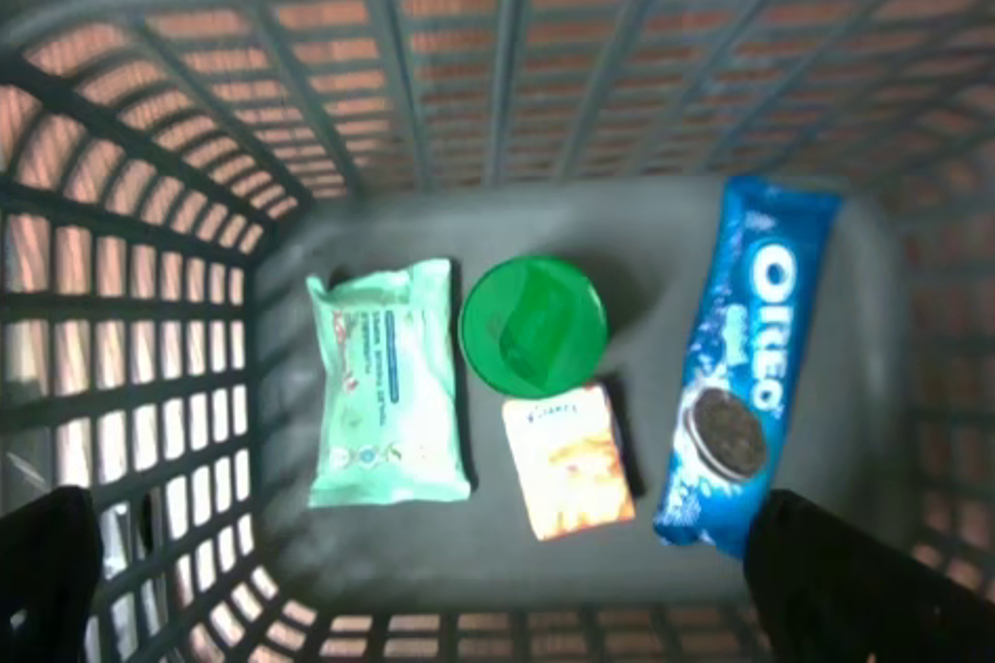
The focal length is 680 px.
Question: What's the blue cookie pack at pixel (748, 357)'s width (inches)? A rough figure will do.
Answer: I'd say 2in.

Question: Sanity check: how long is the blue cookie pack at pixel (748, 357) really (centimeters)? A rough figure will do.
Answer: I'd say 20cm.

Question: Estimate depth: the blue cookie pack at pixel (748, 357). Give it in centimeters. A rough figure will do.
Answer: It's 36cm away.

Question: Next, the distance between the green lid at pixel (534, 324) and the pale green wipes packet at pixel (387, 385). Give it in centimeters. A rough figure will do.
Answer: approx 10cm

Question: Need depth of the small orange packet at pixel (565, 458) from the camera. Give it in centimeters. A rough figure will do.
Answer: Maybe 35cm.

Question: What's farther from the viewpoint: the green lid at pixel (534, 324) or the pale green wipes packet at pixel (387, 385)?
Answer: The pale green wipes packet, by depth.

